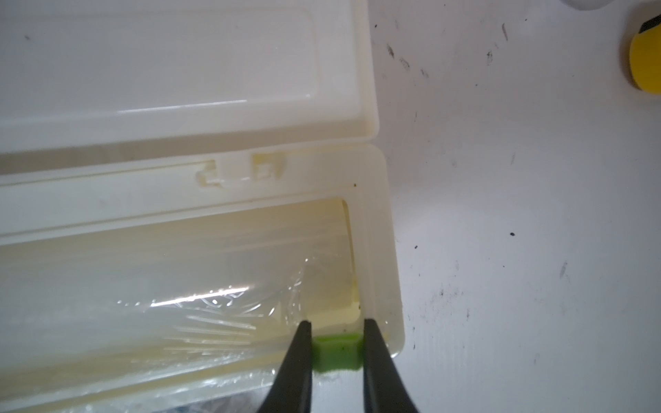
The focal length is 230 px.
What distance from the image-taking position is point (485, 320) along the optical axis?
0.199 metres

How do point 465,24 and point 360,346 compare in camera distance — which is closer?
point 360,346

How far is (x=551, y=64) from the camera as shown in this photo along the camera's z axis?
200 mm

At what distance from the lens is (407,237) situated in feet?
0.613

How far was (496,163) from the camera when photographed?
0.196 meters

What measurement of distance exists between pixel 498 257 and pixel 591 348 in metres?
0.130

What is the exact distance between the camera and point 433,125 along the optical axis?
187 millimetres

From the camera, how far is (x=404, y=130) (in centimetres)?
18.3

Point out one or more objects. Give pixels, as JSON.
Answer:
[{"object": "film roll", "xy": [200, 310]}, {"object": "box lid", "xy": [179, 71]}]

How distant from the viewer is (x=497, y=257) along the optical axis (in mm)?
199

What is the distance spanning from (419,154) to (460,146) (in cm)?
3.7

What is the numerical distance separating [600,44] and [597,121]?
0.063 metres

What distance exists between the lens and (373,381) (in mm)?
66

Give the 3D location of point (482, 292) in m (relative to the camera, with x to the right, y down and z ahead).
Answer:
(0.128, 0.070, 0.198)

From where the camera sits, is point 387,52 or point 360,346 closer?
point 360,346

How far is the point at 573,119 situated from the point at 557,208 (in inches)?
2.95

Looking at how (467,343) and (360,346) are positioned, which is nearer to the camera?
(360,346)

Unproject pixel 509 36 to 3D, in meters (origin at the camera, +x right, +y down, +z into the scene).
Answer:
(0.149, -0.131, 0.194)
